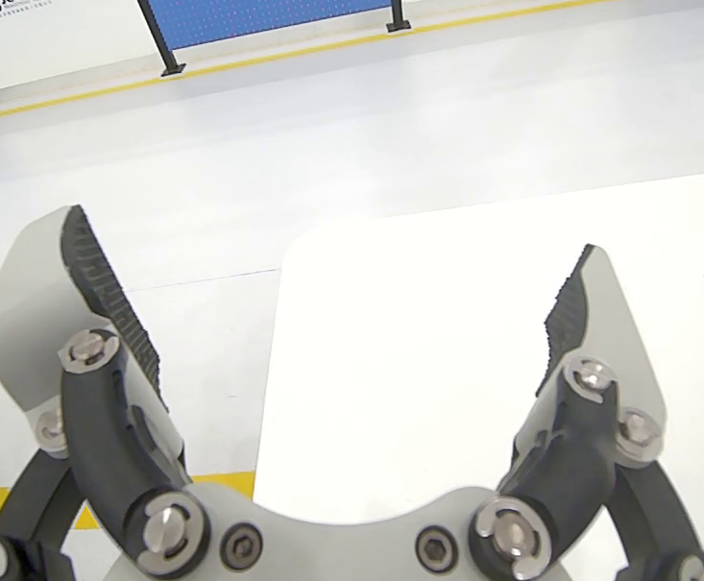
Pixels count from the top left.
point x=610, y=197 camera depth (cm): 47
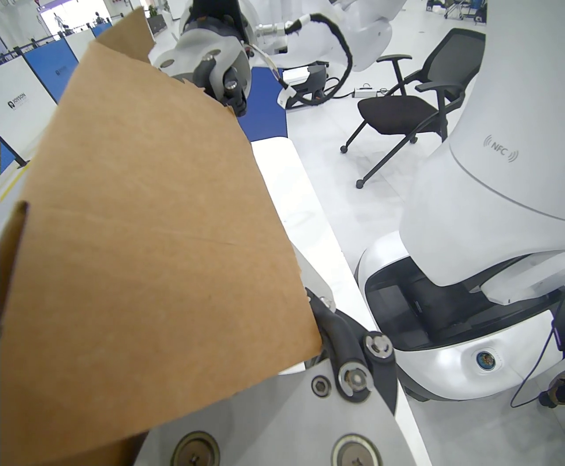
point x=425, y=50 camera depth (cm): 302
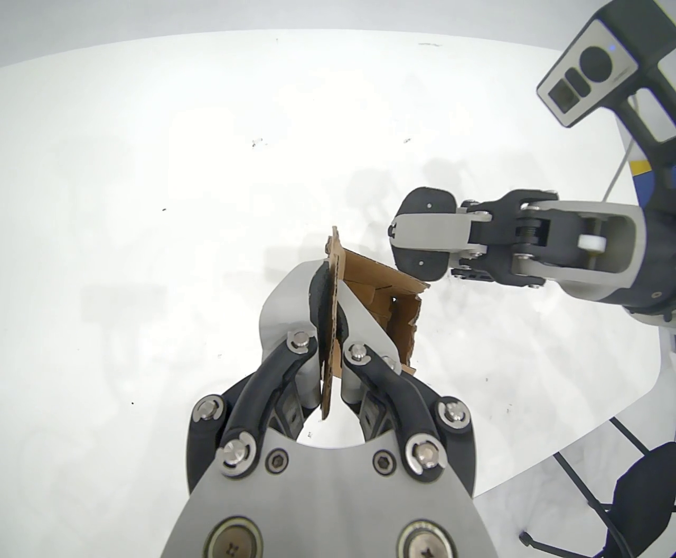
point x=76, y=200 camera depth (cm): 22
